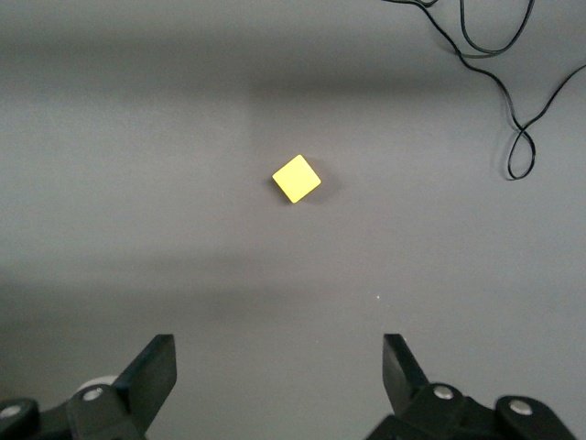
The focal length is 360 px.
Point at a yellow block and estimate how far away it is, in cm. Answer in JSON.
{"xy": [296, 178], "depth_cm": 49.9}
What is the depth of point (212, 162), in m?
0.549
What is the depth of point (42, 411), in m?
0.619
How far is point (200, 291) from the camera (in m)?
0.583
